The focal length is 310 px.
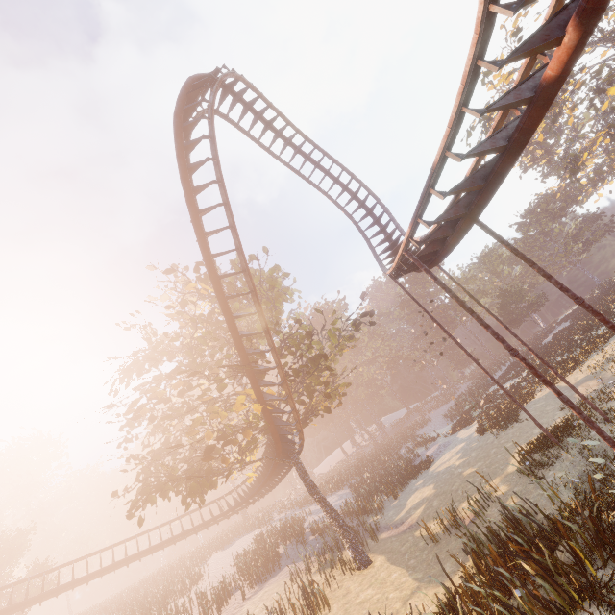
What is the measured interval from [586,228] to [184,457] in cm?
6696

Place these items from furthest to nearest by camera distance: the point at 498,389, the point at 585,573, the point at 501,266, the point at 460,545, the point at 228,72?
the point at 501,266, the point at 498,389, the point at 228,72, the point at 460,545, the point at 585,573

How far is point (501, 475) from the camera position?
50.8ft

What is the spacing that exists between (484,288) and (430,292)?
32.1 ft

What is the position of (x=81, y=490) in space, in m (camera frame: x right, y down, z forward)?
(-57.77, 46.73, 78.50)

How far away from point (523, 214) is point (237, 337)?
228ft

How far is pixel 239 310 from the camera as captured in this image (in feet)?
60.7

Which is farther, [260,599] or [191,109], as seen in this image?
[260,599]

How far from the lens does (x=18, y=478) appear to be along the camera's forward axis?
185 ft

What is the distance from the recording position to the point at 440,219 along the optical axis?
7.62 meters

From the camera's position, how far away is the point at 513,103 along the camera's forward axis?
5.27 meters

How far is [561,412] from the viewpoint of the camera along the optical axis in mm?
17703

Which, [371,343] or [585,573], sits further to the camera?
[371,343]

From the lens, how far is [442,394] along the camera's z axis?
72.7 meters

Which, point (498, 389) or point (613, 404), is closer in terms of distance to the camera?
point (613, 404)

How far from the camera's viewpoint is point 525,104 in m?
5.34

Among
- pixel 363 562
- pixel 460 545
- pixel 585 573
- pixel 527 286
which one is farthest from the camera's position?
pixel 527 286

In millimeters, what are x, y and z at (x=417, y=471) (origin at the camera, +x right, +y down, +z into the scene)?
(9728, 14486, 27188)

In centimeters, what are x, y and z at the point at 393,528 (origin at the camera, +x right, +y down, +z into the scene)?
(514, 1325, 1839)

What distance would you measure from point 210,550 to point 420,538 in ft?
109

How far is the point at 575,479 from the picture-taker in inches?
450

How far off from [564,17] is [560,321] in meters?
55.3

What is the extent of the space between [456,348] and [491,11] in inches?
2823
